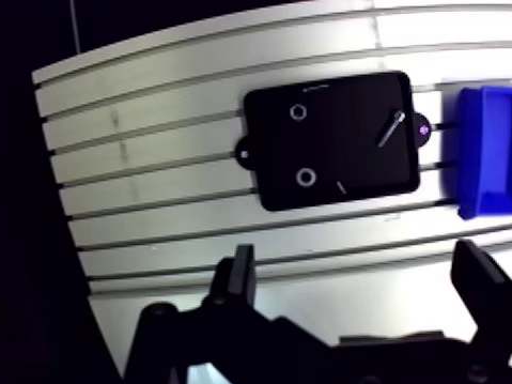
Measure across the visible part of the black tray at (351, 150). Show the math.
Real span: about 15.0 cm
Edges: (323, 79), (340, 201)
Apparent span = sqrt((340 - 323)^2 + (201 - 79)^2) = 123 px
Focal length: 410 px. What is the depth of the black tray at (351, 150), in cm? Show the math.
Distance from the camera = focal length * real span / apparent span = 410 * 15.0 / 123 = 50.0 cm
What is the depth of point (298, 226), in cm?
53.2
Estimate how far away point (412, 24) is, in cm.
44.6
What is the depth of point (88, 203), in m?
0.540
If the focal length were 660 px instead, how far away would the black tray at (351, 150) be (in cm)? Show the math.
Distance from the camera = focal length * real span / apparent span = 660 * 15.0 / 123 = 80.5 cm
